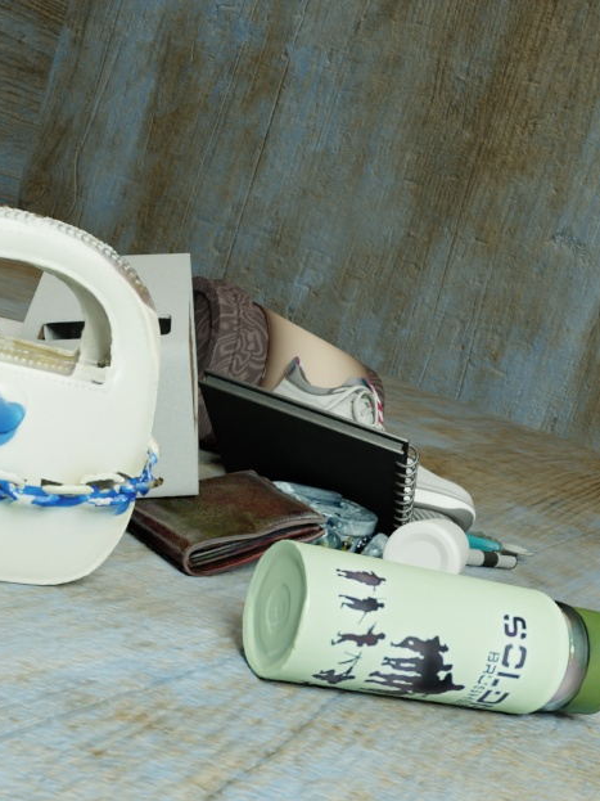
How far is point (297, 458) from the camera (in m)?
0.943
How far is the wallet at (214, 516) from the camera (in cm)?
83.4
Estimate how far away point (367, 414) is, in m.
1.032
